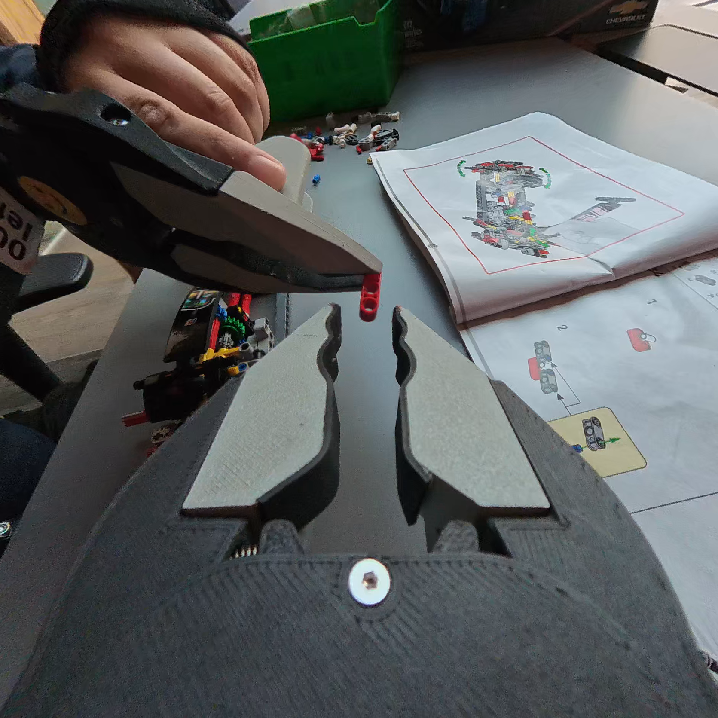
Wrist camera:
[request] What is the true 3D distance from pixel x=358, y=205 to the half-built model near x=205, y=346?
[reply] 9.1 inches.
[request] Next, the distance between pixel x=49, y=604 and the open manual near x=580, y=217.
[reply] 15.3 inches.
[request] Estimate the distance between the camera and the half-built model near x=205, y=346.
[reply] 7.3 inches.
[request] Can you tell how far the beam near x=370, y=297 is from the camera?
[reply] 5.3 inches.
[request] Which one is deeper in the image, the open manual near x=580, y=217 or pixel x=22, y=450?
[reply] Pixel x=22, y=450.
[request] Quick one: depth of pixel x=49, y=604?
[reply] 7.2 inches.
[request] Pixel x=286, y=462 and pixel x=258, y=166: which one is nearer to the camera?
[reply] Pixel x=286, y=462.
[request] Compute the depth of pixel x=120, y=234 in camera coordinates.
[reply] 6.3 inches.
